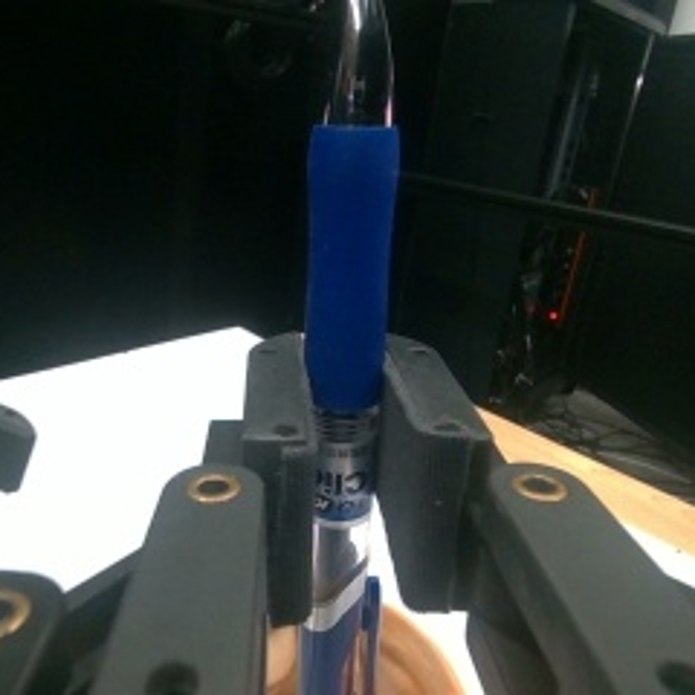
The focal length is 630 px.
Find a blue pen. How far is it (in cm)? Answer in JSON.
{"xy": [351, 152], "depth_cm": 8.3}
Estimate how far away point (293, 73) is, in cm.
136.3
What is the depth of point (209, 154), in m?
1.27
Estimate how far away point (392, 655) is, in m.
0.19
